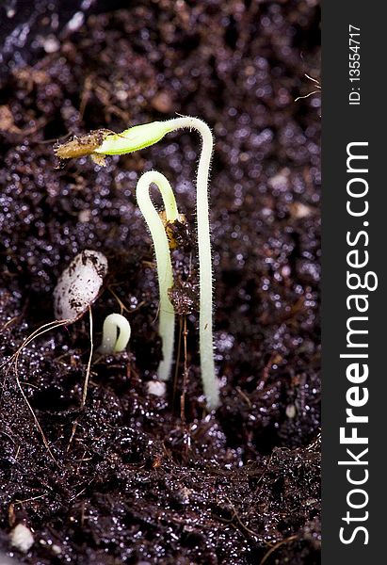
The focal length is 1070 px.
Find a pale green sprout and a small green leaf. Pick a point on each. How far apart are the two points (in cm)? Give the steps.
Pale green sprout: at (202, 220), depth ≈ 8.6 cm
Small green leaf: at (134, 138), depth ≈ 8.3 cm
Difference in the image plane ≈ 0.8 cm
Depth difference = 8.6 − 8.3 = 0.3 cm
Total distance = √(difference in the image plane² + depth difference²) = √(0.8² + 0.3²) = 0.9 cm
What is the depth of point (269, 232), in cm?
10.9
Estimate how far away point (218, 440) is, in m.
0.094
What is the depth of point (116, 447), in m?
0.086
